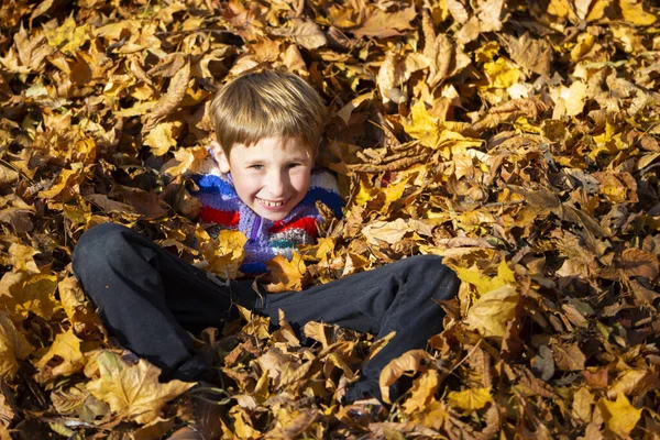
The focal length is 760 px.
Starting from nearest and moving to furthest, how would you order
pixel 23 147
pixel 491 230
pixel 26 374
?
pixel 26 374, pixel 491 230, pixel 23 147

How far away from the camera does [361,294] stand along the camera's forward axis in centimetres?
258

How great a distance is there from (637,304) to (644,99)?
50.1 inches

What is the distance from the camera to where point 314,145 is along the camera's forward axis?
312 centimetres

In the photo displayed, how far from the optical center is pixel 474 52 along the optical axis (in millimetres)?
3617

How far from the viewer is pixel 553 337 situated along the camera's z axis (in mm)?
2307

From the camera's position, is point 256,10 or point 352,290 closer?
point 352,290

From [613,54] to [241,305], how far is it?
2244 mm

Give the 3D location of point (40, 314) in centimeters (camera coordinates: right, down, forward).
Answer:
(-90, 29, 238)

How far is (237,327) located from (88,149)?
1.03 metres

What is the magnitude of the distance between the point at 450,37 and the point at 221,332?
6.02ft

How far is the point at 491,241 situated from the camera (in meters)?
2.64

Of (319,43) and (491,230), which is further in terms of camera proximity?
(319,43)

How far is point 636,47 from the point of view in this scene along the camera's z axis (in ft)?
12.2

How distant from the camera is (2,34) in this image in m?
3.75

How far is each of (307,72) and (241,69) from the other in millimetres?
304

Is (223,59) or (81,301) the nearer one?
(81,301)

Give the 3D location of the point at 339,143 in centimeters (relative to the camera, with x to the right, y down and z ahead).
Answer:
(4, -34, 343)

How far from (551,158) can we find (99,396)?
74.2 inches

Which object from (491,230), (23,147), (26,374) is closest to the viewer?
(26,374)

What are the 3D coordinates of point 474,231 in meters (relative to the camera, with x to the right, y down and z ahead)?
(0.53, 0.04, 2.78)

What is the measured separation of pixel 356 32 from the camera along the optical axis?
11.8 feet

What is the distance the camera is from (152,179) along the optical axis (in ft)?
10.7
